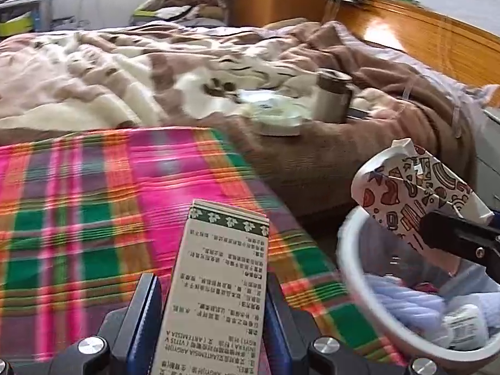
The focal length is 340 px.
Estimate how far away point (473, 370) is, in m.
0.212
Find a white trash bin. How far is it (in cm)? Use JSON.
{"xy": [355, 282], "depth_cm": 28.6}
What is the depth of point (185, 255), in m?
0.104
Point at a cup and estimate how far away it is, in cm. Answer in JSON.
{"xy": [410, 190], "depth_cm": 14.6}
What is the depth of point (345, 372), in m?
0.066
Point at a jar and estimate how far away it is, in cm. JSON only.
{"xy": [331, 94], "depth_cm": 74.0}
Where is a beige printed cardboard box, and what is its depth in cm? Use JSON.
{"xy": [214, 304], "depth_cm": 9.6}
